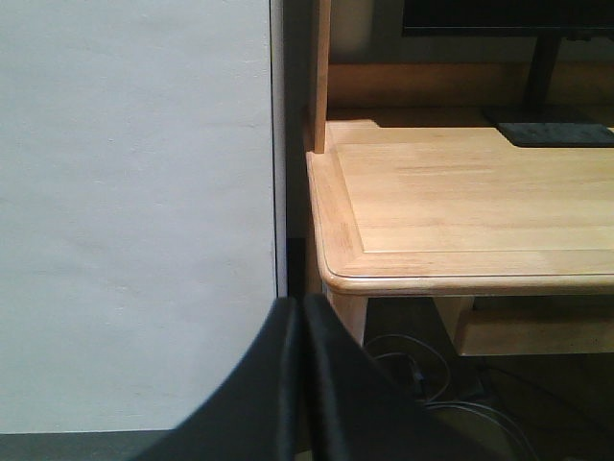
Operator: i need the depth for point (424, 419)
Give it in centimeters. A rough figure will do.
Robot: It's 7 centimeters away.
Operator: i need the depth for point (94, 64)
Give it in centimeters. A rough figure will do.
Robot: It's 63 centimeters away.
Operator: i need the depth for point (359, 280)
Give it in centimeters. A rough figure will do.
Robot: It's 45 centimeters away.
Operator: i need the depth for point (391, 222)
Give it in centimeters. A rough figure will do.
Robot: It's 54 centimeters away.
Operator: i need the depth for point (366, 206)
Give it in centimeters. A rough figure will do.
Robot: It's 57 centimeters away.
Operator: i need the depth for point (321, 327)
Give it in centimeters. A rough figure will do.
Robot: It's 10 centimeters away.
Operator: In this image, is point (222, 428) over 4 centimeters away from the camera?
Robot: Yes.
